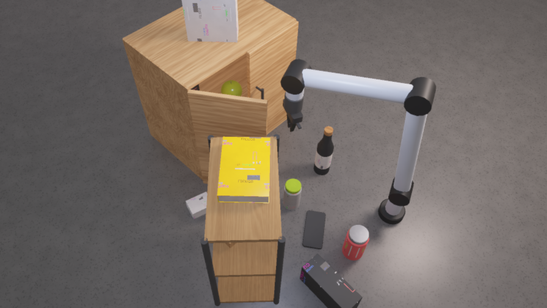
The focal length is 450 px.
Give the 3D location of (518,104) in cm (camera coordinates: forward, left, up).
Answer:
(195.0, -107.3, 21.8)

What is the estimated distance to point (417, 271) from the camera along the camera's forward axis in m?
1.466

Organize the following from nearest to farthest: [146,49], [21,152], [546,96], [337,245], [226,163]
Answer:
[226,163] < [146,49] < [337,245] < [21,152] < [546,96]

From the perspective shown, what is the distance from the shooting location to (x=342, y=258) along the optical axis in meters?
1.488

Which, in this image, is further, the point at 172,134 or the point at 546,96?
the point at 546,96

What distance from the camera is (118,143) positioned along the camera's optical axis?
1.757m

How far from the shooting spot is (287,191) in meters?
1.513

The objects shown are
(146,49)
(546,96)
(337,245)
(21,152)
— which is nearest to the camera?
(146,49)

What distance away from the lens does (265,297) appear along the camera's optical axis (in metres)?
1.387

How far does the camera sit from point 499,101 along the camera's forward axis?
1958mm

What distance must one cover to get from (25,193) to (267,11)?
108.0cm

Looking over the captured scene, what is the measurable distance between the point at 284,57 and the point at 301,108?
11.56 inches

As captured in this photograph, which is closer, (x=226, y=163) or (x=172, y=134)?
(x=226, y=163)

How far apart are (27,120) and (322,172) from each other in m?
1.214

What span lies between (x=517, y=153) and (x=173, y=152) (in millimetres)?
1365

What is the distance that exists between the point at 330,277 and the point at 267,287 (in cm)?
20.5

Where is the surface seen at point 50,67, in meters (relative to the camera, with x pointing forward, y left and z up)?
(2.013, 1.009, 0.391)

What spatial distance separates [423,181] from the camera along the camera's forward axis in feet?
5.535

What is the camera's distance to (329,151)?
1.581 meters

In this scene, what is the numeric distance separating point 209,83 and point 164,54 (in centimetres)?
28.4

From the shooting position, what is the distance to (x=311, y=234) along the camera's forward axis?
1.528m

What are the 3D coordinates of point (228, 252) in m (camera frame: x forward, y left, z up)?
(1.253, 0.126, -0.277)

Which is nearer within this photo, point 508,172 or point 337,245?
point 337,245
